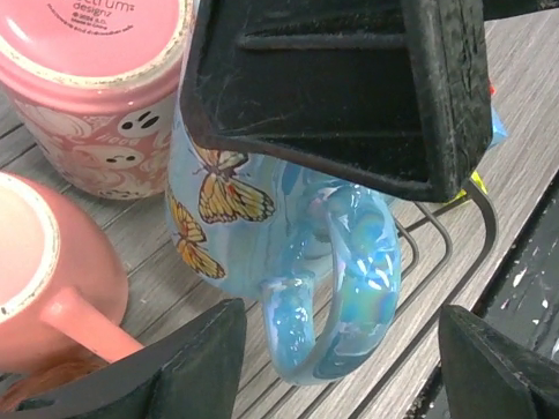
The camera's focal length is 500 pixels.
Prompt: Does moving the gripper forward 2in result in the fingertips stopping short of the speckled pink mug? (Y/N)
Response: Y

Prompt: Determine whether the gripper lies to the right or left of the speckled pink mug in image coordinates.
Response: right

